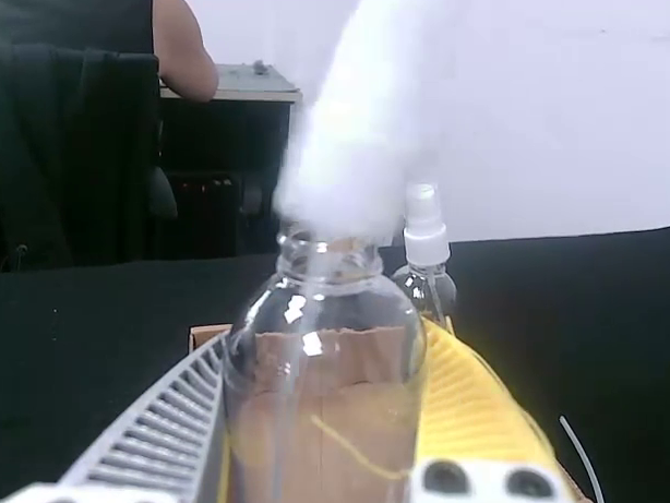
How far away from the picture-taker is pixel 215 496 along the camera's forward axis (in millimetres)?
89

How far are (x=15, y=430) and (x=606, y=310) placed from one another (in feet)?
1.614

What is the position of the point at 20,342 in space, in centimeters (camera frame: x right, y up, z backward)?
(-22.3, -6.4, -34.8)

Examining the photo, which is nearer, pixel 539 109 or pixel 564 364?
pixel 564 364

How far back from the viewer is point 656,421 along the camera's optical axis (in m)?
0.354

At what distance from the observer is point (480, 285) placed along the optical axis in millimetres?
506

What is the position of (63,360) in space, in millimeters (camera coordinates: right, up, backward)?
(-185, -74, -336)

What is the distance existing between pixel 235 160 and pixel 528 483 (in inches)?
64.20

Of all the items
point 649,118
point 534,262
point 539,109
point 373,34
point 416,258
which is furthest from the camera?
point 539,109

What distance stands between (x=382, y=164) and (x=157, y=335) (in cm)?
32.6

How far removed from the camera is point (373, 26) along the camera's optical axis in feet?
0.275

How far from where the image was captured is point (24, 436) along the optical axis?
0.909ft

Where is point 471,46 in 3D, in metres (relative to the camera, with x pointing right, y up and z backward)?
(0.290, 0.435, -1.063)

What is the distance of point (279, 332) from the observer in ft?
0.314

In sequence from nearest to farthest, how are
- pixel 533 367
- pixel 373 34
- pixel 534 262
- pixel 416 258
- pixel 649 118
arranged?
pixel 373 34
pixel 416 258
pixel 533 367
pixel 534 262
pixel 649 118

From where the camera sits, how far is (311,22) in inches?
61.38

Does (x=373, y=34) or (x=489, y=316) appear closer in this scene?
(x=373, y=34)

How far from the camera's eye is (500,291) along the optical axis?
0.498 meters

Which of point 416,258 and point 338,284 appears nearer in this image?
point 338,284

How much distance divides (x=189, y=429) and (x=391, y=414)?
0.037m

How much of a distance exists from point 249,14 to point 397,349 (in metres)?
1.704

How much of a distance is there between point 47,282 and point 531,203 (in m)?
0.833

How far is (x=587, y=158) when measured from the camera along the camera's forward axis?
2.776 feet
